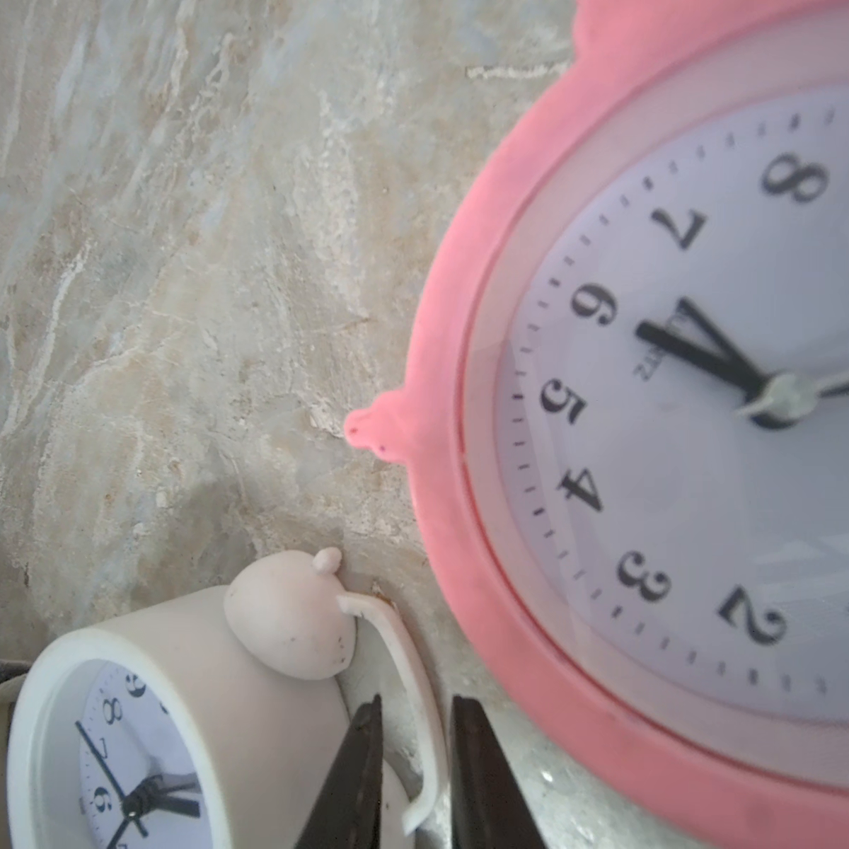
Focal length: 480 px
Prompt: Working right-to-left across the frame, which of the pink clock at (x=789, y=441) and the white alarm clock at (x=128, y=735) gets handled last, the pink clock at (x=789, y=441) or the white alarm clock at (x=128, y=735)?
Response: the white alarm clock

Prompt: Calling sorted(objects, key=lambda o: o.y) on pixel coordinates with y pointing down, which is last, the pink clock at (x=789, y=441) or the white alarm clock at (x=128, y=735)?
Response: the white alarm clock

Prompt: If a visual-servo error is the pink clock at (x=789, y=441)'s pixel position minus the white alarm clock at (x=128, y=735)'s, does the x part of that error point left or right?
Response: right

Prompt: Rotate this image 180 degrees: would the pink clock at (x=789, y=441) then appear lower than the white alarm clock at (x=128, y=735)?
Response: yes

